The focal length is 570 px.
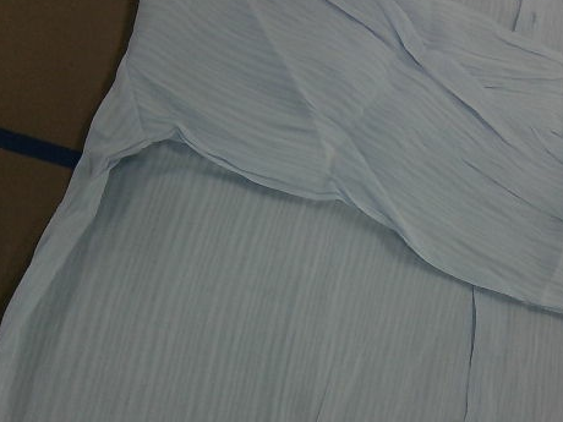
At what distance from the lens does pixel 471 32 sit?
15.81 inches

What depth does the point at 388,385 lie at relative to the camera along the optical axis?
327mm

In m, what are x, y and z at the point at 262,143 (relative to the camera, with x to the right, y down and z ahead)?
(-0.011, -0.039, 0.330)

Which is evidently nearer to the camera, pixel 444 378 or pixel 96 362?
pixel 96 362

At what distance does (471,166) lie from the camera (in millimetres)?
377

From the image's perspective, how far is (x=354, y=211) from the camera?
343 mm

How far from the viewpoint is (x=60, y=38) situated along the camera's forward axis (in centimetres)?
30.8

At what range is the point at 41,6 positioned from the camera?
1.013 feet

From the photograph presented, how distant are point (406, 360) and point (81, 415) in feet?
0.596

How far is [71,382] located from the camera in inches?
10.81

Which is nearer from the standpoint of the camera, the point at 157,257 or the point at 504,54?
the point at 157,257

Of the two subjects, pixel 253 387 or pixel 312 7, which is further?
pixel 312 7

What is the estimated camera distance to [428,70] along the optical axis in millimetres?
381

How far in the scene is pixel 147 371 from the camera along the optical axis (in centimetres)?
28.7

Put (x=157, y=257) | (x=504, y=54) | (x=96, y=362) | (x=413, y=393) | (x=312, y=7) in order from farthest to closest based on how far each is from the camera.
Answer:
1. (x=504, y=54)
2. (x=312, y=7)
3. (x=413, y=393)
4. (x=157, y=257)
5. (x=96, y=362)

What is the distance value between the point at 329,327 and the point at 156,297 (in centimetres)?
9.9

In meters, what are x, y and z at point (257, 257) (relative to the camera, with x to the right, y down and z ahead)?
(-0.013, 0.026, 0.318)

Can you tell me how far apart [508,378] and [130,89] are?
0.941ft

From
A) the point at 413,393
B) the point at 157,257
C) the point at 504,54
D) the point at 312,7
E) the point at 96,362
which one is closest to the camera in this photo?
the point at 96,362

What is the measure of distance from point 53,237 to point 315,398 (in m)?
0.161

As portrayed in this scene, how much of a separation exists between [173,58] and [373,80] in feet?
0.411

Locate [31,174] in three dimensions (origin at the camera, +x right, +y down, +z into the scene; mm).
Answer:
(-124, -18, 289)

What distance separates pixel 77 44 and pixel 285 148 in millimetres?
124
